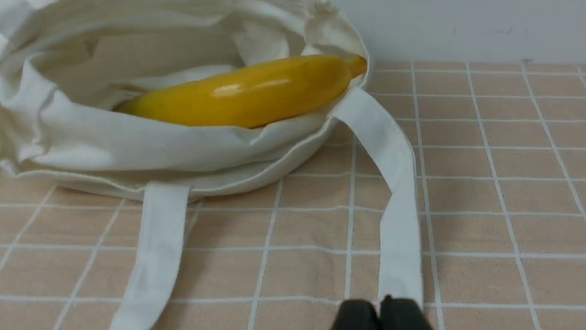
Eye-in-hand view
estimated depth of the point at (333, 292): 14.1 inches
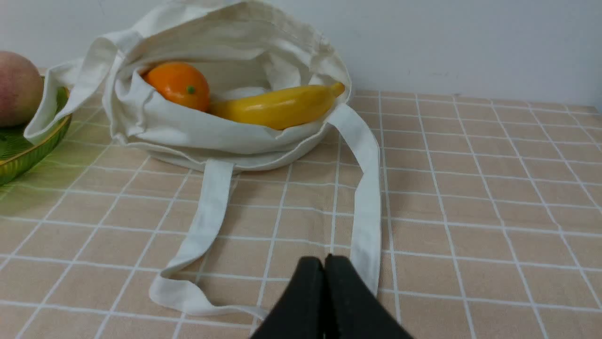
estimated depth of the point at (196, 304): 11.4 inches
